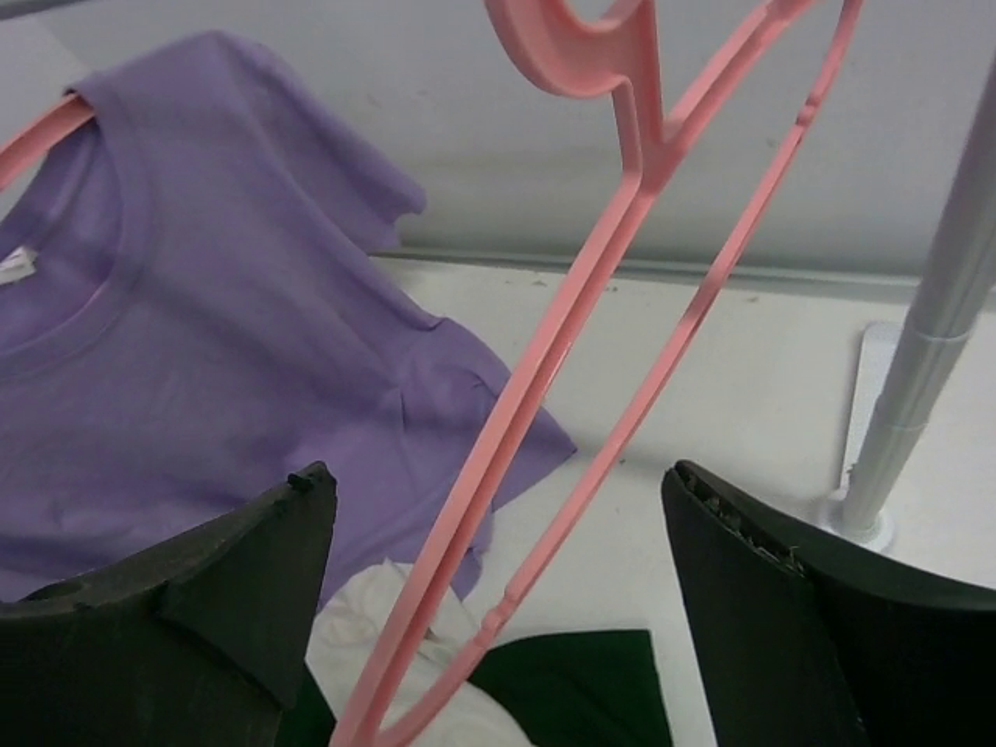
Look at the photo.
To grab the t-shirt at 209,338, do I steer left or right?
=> Hmm, left.
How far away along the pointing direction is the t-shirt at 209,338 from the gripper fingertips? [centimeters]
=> About 28.6 cm.
